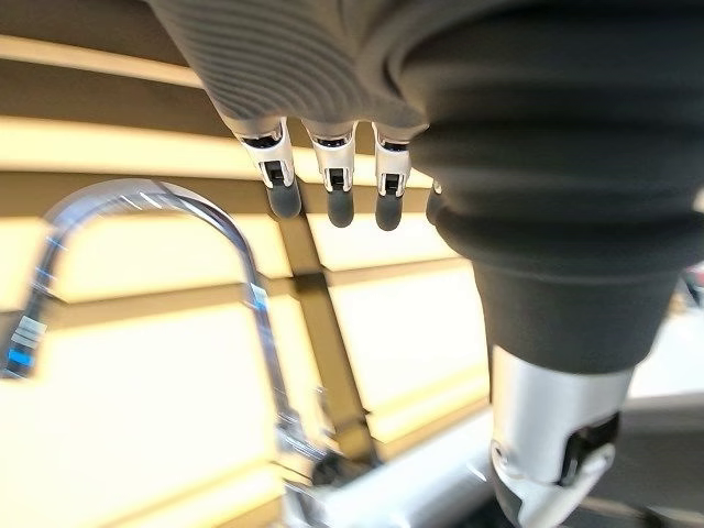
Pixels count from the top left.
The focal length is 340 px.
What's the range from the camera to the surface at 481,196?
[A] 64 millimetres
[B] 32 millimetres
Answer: [A] 64 millimetres
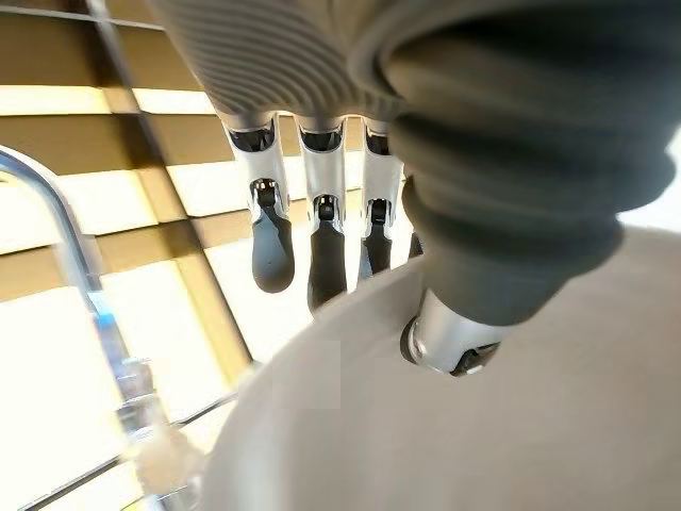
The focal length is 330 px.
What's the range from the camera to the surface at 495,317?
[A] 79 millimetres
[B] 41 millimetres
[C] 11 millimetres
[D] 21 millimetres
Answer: [A] 79 millimetres
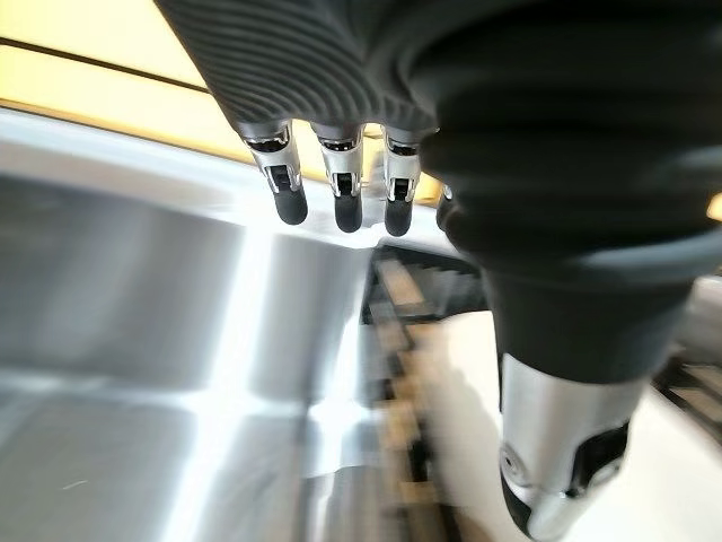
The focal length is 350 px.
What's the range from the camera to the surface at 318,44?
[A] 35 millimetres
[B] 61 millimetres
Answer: [B] 61 millimetres
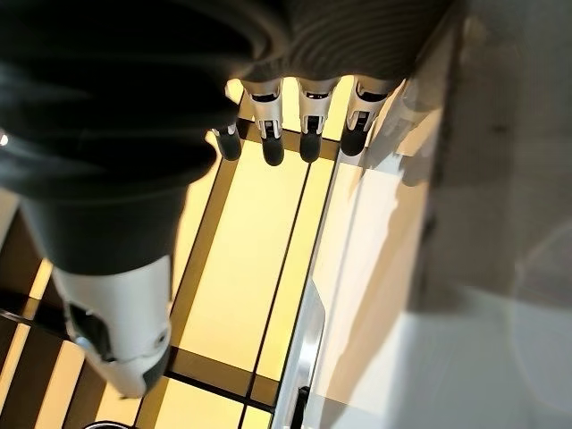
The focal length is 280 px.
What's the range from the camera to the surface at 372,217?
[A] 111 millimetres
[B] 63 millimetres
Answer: [A] 111 millimetres
